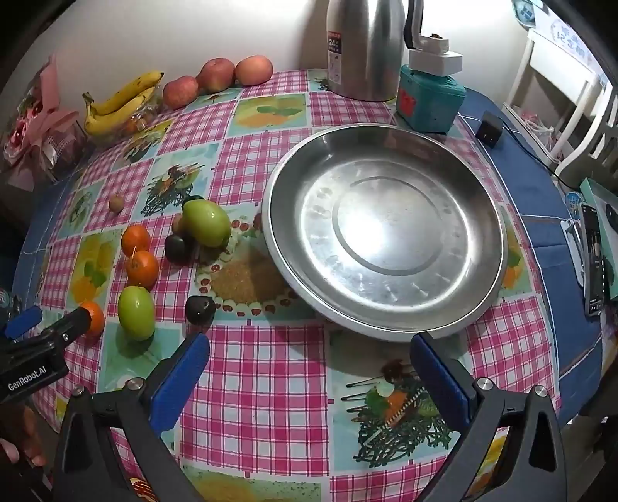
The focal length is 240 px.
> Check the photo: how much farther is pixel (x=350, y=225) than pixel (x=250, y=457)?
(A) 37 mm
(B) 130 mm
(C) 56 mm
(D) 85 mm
(D) 85 mm
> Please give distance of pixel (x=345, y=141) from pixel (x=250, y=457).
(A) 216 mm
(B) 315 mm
(B) 315 mm
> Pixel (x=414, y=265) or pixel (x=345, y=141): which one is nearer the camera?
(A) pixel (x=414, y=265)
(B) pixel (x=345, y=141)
(A) pixel (x=414, y=265)
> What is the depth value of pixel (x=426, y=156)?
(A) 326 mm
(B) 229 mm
(B) 229 mm
